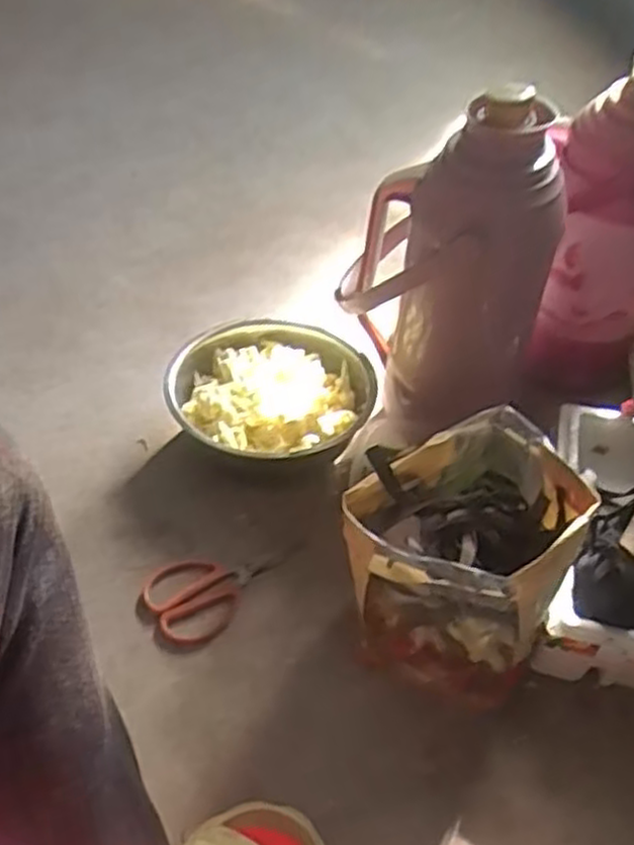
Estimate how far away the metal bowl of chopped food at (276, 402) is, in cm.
93.7
